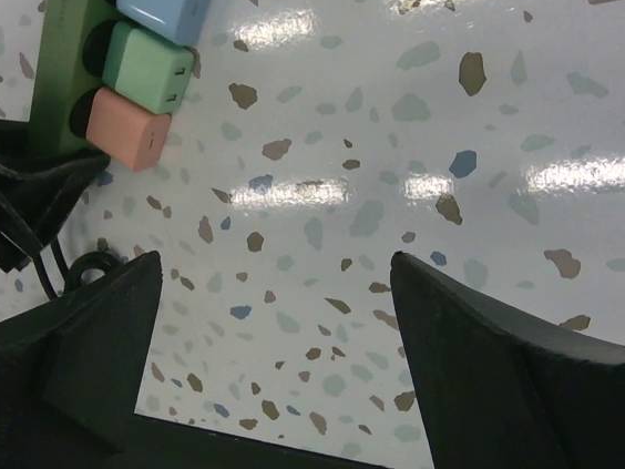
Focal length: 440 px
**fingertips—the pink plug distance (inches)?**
6.7 inches.

